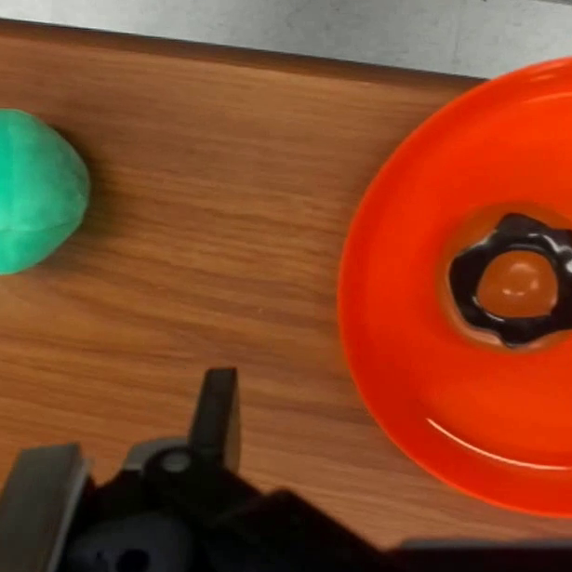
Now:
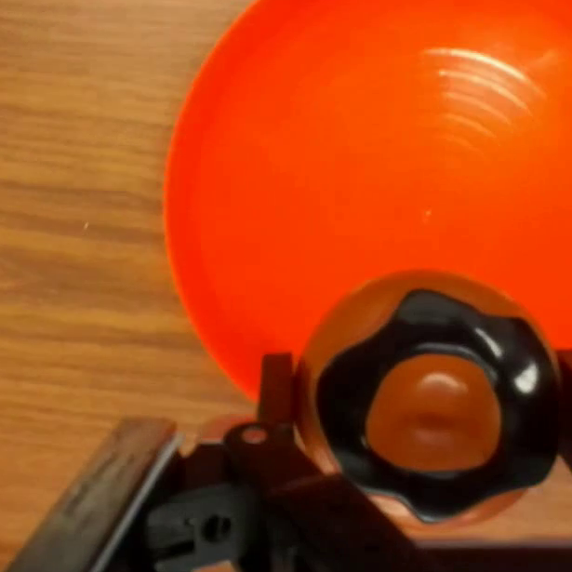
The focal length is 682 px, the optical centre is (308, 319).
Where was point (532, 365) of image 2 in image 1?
moved
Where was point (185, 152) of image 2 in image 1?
[356, 260]
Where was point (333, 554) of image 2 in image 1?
on the gripper
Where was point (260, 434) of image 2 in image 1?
on the gripper
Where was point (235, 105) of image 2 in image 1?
[400, 222]
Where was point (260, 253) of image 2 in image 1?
[410, 344]
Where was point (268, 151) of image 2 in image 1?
[424, 260]
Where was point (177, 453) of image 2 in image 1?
on the gripper
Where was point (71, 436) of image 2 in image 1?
hidden
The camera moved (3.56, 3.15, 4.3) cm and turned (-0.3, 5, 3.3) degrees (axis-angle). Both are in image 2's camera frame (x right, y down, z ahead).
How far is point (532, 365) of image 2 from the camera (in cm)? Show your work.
In image 1: it moved, so can't triangulate
Depth ≈ 14.1 cm
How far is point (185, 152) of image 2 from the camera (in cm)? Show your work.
In image 1: (356, 260)
Lens distortion: small
Without the rotation = (356, 260) rotated by (0.3, -5, -3.3) degrees = (293, 256)
Parallax in x = 293 - 185 = 108 px
Pixels from centre = 293 - 308 = -15 px
Depth = (focal length × move right - pixels from centre × move ahead) / parallax = (682 × 3.56 - (-15) × 4.3) / 108 = (2427.92 - (-64.5)) / 108 = 2492.42 / 108 = 23.1 cm
